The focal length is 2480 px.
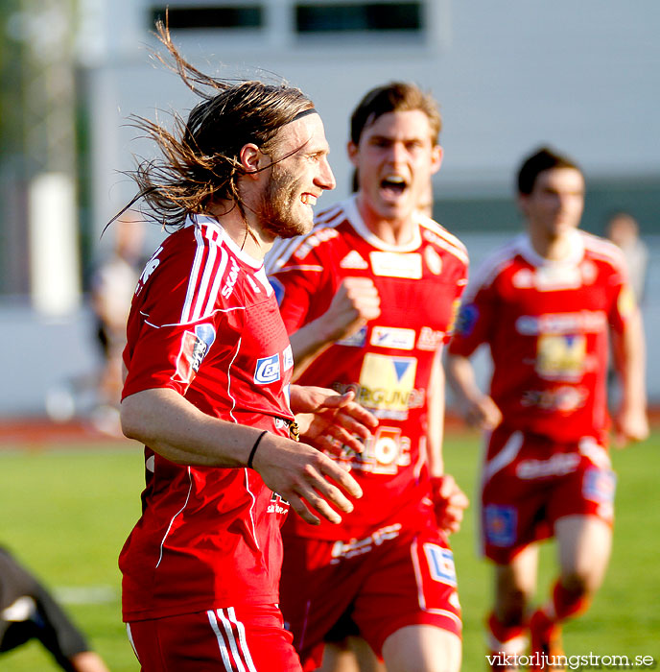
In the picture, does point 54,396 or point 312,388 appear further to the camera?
point 54,396

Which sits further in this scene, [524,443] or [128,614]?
[524,443]

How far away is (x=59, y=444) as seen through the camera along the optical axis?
31.5m

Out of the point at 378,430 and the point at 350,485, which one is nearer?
the point at 350,485

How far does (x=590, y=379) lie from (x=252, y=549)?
599 cm

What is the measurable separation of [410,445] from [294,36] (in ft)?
102

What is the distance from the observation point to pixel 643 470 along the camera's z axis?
24734 millimetres

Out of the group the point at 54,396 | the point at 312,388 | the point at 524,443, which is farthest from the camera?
the point at 54,396

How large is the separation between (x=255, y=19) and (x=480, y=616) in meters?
26.2

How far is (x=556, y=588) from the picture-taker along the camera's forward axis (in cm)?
1121

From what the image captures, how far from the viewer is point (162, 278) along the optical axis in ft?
18.9

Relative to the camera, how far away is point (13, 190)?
46250 millimetres

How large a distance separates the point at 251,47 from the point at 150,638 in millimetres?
33440

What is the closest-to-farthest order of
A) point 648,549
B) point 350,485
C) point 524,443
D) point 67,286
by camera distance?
point 350,485
point 524,443
point 648,549
point 67,286

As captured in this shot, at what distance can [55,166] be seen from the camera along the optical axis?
49.7m

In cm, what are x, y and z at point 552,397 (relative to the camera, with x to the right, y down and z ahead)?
(106, 29, 1180)

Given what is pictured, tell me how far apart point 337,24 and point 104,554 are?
73.6 ft

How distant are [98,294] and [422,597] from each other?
75.1ft

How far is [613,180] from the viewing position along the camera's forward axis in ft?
128

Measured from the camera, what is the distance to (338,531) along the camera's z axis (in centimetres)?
852

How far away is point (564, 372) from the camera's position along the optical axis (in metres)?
11.8

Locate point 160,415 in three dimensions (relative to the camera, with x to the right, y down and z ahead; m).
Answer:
(-0.37, 0.17, 5.40)

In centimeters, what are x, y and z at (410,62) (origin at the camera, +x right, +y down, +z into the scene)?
(125, -426, 3875)
